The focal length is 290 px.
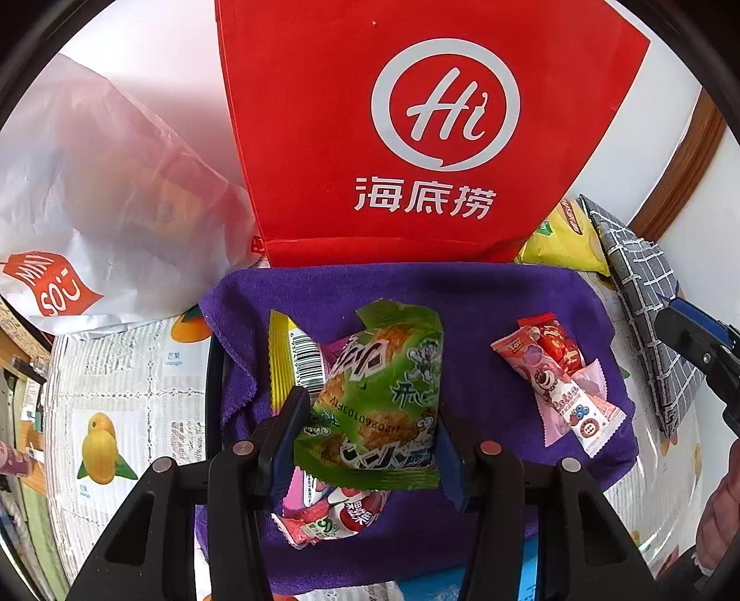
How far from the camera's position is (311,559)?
0.414ft

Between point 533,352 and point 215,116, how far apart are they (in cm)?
33.3

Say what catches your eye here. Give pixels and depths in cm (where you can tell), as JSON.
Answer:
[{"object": "fruit-print tablecloth", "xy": [125, 397], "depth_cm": 16.8}, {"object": "white plastic bag", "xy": [93, 193]}, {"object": "yellow packet", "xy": [283, 356], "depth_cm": 13.1}, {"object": "purple towel", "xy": [475, 295], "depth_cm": 23.1}, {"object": "pink-red packet", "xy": [332, 512], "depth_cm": 11.3}, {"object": "green snack packet", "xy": [383, 392], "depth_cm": 9.2}]

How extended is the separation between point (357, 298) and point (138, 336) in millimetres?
199

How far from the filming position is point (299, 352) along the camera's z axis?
13.3cm

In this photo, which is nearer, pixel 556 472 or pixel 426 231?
pixel 556 472

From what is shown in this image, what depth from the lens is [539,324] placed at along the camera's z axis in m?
0.216

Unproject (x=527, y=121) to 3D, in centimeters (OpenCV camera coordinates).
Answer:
(9.3, -11.4, 11.2)

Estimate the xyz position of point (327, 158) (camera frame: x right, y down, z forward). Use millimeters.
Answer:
(-21, -89, 137)

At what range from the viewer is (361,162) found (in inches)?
5.59

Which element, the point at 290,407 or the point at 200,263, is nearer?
the point at 290,407

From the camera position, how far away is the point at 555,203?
170mm

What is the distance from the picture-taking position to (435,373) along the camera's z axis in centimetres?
9.8

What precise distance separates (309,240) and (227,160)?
140 millimetres

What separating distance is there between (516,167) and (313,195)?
0.430 ft

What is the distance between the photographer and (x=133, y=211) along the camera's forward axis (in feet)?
0.371

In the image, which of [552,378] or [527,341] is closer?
[552,378]

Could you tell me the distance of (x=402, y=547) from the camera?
0.138 meters
